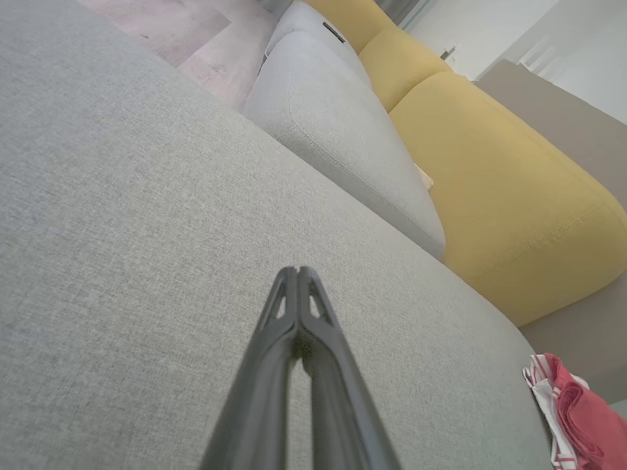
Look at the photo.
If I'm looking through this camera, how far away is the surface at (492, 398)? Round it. 35 cm
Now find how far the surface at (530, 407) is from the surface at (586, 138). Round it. 110 cm
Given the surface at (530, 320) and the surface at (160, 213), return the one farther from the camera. The surface at (530, 320)
